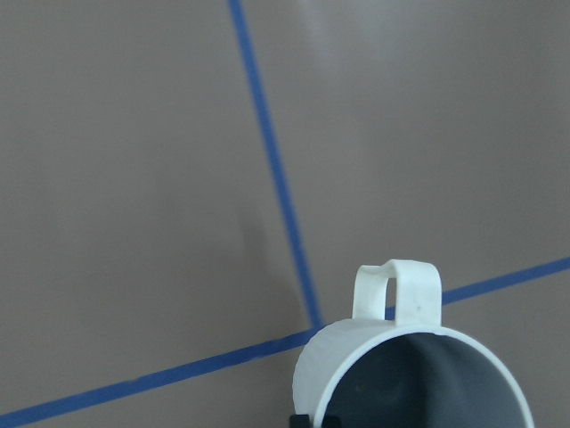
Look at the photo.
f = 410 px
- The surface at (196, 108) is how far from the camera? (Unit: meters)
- Somewhere near 0.306 m.
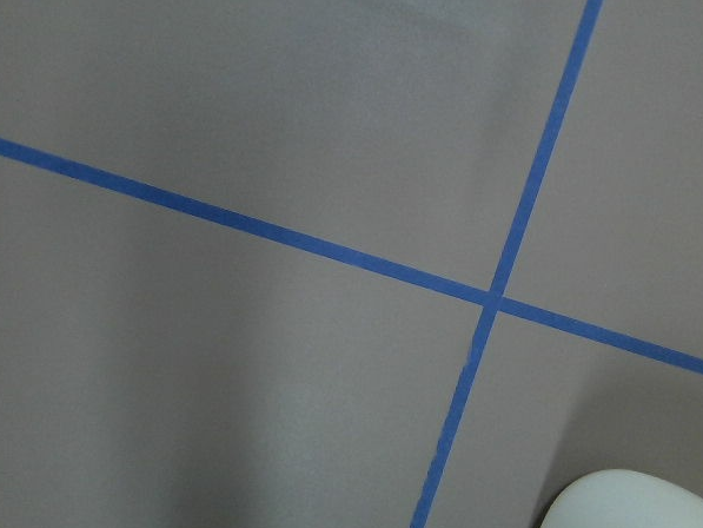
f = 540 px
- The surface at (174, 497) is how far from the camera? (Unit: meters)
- Somewhere near 0.354 m.
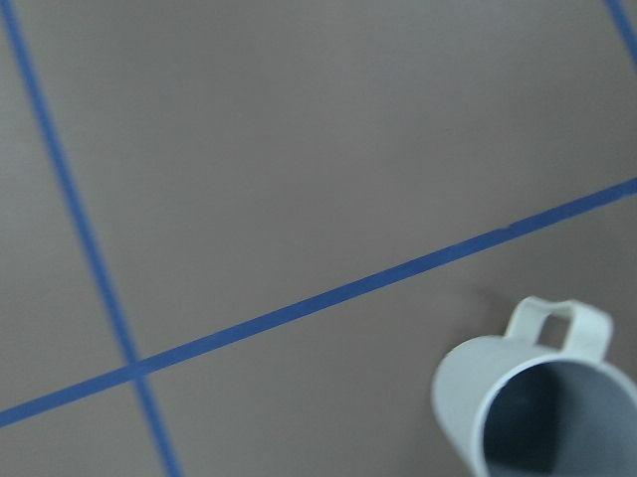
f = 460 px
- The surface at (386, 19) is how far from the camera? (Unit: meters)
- Somewhere near 0.322 m.
